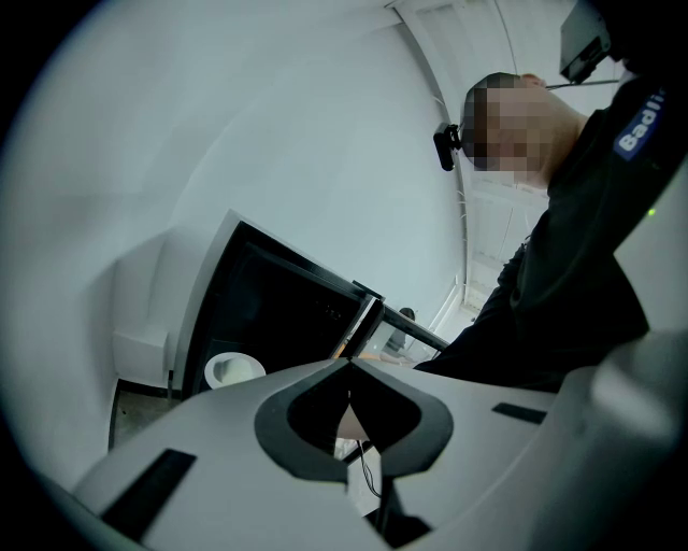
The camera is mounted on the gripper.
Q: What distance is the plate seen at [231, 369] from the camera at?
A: 311 mm.
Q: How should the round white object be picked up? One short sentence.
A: Grip it gently by the rim and keep it level.
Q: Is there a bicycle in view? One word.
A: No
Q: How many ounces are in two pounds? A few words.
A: 32 ounces
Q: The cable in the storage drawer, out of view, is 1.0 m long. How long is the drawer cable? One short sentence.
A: The drawer cable is 1.0 m long.
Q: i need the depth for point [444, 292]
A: 3096 mm.
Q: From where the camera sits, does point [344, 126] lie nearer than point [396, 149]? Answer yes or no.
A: Yes.
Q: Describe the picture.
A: A fisheye view past a pale gripper with dark jaws shows a person in dark clothing, a round white object by a large black panel, and pale walls.
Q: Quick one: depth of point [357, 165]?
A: 777 mm.
